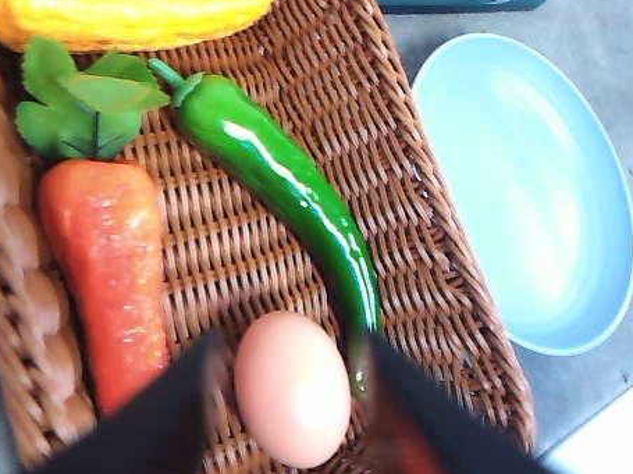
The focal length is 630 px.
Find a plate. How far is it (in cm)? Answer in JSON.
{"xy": [532, 170], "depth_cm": 43.4}
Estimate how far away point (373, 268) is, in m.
0.29
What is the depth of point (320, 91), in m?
0.31
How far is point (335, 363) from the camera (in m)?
0.25
